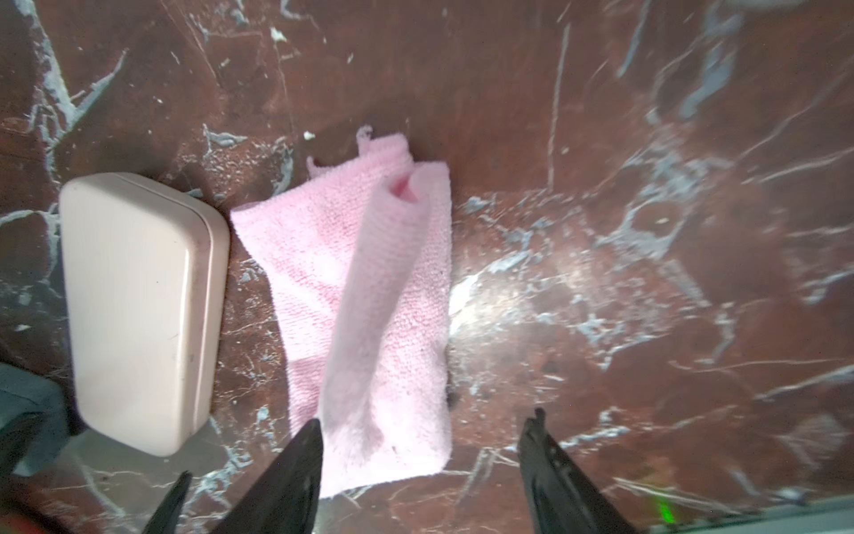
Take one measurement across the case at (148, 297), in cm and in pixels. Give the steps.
Physical size ~ 16.6 cm
Endpoints: (141, 176), (159, 456)
Apparent size = sqrt((159 - 141)**2 + (456 - 176)**2) = 281 px
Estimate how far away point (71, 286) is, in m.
0.159
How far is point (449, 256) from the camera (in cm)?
14.7
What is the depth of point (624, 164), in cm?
13.2
